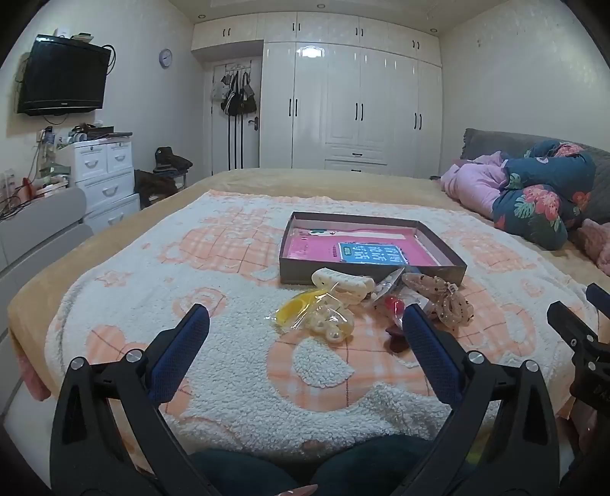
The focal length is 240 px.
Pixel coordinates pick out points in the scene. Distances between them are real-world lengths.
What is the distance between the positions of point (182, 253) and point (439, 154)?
10.825 feet

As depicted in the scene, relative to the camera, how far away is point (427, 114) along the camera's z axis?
2458mm

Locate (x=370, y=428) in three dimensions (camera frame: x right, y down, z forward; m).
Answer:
(0.053, 0.149, 0.140)

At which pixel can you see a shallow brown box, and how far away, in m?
[305,269], 0.323 m

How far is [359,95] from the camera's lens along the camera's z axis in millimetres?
2418

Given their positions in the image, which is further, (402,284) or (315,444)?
(402,284)

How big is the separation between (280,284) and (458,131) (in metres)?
3.03

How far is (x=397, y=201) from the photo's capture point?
88.6cm

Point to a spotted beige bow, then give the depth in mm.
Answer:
(444, 301), 229 mm

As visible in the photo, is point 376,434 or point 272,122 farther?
point 272,122

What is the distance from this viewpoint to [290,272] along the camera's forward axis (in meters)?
0.33

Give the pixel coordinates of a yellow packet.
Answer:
(297, 311)

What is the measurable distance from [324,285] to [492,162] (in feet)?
6.10

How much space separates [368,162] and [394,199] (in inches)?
81.12

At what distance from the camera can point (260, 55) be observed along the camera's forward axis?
100.33 inches

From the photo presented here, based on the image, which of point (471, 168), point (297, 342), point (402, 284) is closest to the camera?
point (297, 342)

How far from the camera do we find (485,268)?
378mm

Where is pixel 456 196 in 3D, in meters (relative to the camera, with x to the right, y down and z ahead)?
(0.821, -0.252, 1.067)

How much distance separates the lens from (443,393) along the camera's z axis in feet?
0.19

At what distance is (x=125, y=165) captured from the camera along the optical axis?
3.917ft
